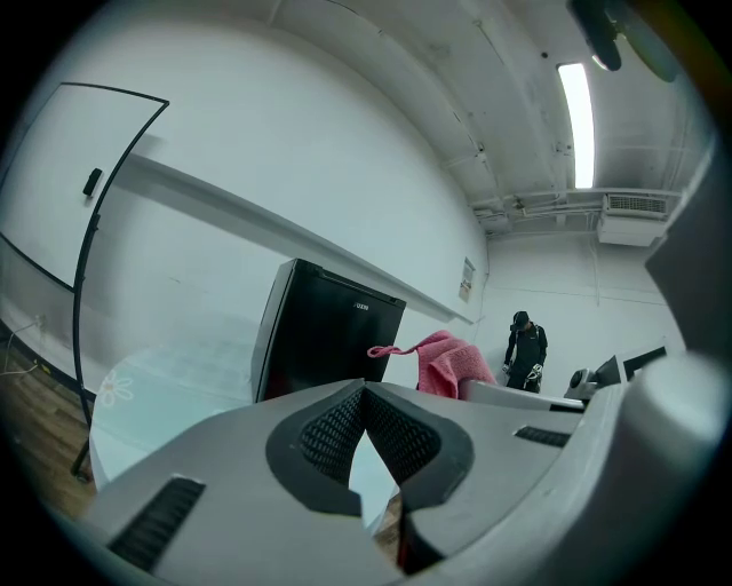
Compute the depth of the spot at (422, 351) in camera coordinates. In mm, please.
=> 150 mm.
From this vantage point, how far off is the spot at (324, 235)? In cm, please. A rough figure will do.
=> 94 cm.
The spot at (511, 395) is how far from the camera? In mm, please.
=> 91 mm.
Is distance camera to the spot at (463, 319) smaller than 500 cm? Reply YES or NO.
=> YES.
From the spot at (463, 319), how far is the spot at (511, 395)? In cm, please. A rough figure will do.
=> 263 cm.
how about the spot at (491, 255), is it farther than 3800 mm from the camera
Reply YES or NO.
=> NO.
